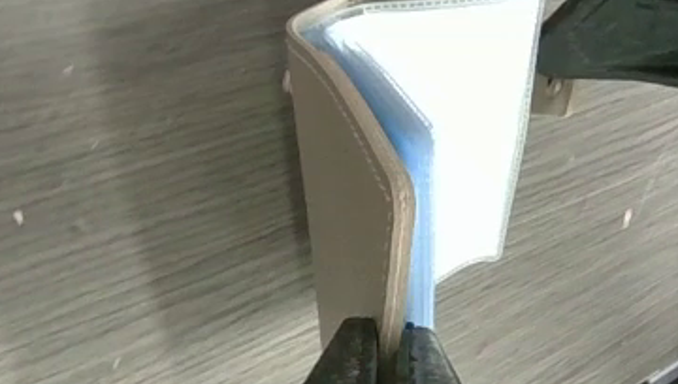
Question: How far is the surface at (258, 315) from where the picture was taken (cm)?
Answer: 24.7 cm.

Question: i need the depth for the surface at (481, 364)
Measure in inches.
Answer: 12.4 in.

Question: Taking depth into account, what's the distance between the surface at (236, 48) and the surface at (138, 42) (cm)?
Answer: 2.7 cm.

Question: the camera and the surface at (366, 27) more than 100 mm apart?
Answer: Yep.

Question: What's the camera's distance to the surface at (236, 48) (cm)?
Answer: 22.1 cm.

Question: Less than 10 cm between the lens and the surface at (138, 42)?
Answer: Nope.

